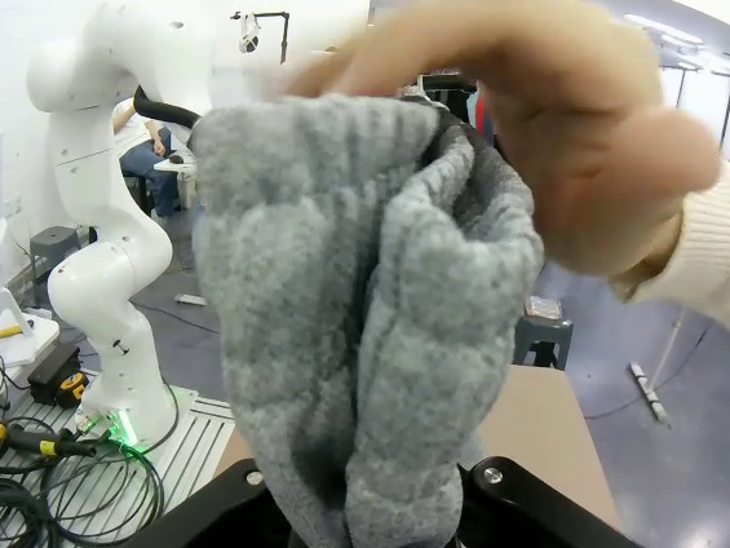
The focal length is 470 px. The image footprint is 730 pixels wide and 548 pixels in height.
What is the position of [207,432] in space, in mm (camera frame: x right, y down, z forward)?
(-311, 309, 852)

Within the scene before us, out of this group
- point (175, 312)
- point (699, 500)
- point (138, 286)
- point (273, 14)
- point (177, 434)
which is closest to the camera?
point (138, 286)

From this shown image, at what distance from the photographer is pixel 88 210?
0.643m

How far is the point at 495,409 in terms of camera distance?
2.562ft

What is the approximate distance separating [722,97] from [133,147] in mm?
5709

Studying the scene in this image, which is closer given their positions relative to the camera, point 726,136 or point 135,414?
point 135,414

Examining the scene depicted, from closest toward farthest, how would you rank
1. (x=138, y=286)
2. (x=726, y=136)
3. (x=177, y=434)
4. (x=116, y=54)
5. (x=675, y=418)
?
(x=116, y=54)
(x=138, y=286)
(x=177, y=434)
(x=675, y=418)
(x=726, y=136)

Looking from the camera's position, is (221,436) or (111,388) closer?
(111,388)

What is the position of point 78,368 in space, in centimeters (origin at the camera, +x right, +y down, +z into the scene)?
(-65.9, 21.5, 92.2)

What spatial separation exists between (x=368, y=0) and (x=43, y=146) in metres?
2.837

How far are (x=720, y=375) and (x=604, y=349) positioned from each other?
33.21 inches

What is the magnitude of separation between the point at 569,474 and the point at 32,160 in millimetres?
3328

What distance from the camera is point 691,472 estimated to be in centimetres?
162.6

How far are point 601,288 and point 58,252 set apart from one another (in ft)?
12.212

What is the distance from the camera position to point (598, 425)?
6.382ft

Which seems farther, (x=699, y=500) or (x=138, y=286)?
(x=699, y=500)

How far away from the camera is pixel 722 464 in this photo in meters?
1.638

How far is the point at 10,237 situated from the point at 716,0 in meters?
5.811

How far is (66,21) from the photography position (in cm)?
241.8

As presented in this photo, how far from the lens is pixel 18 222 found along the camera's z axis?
96.99 inches

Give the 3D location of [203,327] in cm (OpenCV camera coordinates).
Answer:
(-88.7, 29.2, 246.6)

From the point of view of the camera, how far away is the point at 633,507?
1500mm

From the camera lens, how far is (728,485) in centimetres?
152.4
